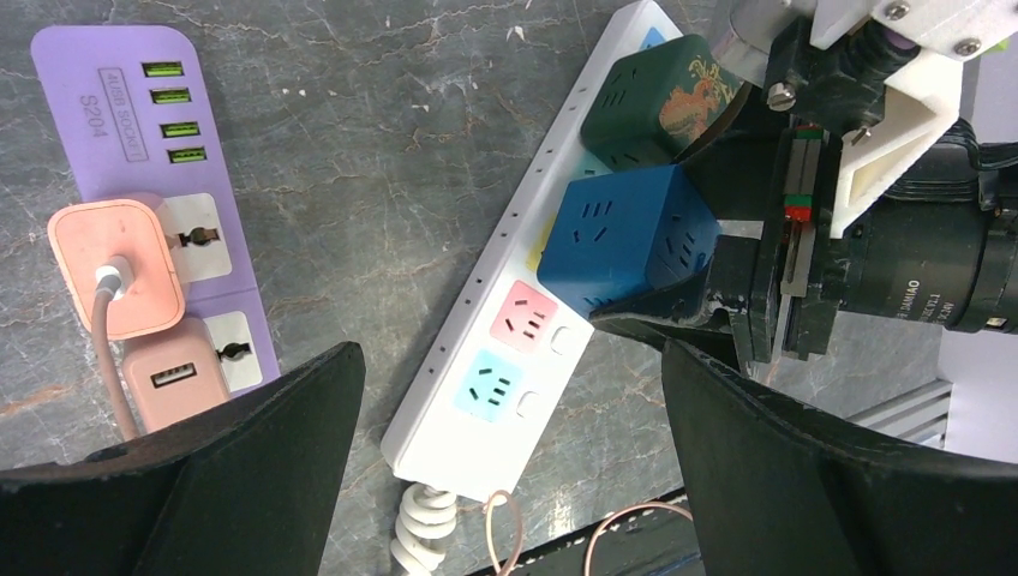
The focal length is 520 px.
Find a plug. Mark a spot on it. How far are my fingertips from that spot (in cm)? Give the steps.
Where the fingertips would meet: at (510, 354), depth ≈ 14.9 cm
Plug: at (103, 233), depth ≈ 15.5 cm
Forward = object depth − fingertip depth = 15.5 − 14.9 = 0.6 cm
Right of the fingertips ≈ -12.3 cm
Down from the fingertips ≈ -3.6 cm
Total distance = √(forward² + right² + down²) = √(0.6² + (-12.3)² + (-3.6)²) = 12.8 cm
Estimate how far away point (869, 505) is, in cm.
6.2
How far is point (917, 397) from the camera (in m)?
0.616
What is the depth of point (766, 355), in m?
0.166
